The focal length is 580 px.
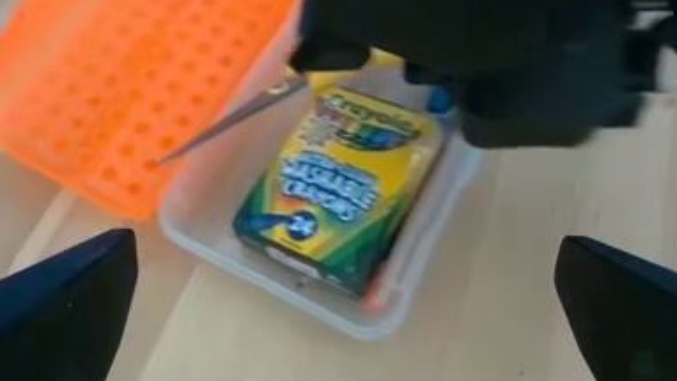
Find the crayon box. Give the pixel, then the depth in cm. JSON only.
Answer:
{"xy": [341, 186], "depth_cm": 31.0}

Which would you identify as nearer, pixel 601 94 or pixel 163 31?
pixel 601 94

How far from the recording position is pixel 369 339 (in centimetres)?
30.0

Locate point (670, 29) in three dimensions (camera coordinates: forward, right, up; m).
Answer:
(0.218, 0.123, 0.060)

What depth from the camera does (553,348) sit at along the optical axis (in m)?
0.304

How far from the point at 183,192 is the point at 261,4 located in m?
0.145

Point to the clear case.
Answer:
(422, 264)

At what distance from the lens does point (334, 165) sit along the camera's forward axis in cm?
31.6

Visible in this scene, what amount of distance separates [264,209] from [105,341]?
0.214 m

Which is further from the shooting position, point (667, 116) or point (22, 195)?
point (667, 116)

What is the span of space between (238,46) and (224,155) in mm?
79

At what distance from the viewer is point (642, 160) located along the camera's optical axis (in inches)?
14.00

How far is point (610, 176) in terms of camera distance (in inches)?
13.76

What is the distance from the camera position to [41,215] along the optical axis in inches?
12.46

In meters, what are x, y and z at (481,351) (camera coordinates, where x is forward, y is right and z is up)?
(0.301, 0.072, -0.082)

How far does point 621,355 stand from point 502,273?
23.1 cm

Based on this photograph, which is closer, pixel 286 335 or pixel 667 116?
pixel 286 335

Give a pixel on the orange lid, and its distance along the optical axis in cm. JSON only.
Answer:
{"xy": [123, 78], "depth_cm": 35.0}

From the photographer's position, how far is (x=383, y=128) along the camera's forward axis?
0.325 m

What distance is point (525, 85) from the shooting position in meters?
0.186
